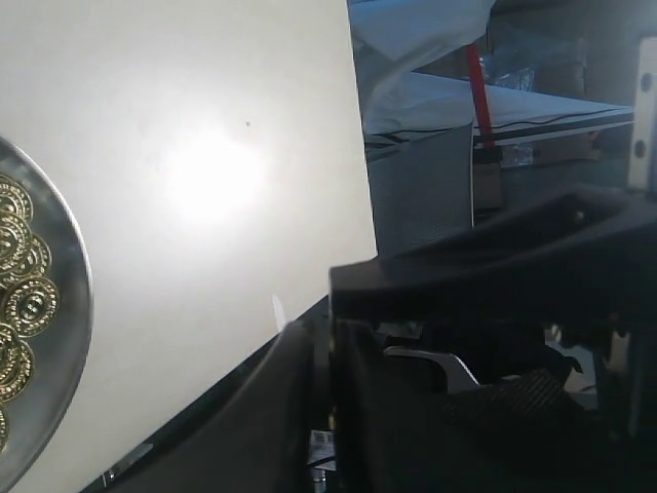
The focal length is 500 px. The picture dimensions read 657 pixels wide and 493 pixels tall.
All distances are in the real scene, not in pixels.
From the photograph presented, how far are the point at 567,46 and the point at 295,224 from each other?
93.36 inches

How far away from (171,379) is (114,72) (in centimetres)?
23.4

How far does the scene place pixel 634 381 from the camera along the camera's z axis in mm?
124

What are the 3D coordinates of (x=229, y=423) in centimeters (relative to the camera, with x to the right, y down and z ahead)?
(-1.4, 2.9, 7.5)

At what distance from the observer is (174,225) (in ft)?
1.35

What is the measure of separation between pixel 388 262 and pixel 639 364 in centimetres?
6.4

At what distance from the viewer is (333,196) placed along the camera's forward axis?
2.434 ft

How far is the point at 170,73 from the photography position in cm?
42.5

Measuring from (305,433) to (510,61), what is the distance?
9.161 feet

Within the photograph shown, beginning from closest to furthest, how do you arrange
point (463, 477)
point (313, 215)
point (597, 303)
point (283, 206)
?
point (463, 477)
point (597, 303)
point (283, 206)
point (313, 215)

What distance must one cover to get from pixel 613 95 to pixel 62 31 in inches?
99.81

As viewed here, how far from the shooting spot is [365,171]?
89.8 centimetres

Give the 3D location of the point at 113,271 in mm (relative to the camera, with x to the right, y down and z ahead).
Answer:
(-147, 33, 351)

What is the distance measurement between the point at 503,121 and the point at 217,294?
195.0 centimetres

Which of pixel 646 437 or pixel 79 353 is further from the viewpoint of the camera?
pixel 79 353

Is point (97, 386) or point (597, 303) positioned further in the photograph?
point (97, 386)

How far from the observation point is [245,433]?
71 mm

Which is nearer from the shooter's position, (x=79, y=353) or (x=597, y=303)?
(x=597, y=303)

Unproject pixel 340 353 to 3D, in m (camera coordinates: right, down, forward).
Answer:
(0.003, 0.026, 0.100)

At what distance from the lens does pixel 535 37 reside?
2.55 meters

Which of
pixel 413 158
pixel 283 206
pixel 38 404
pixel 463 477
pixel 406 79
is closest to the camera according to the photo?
pixel 463 477

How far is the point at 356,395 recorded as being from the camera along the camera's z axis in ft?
0.27

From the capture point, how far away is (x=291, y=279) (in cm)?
59.6
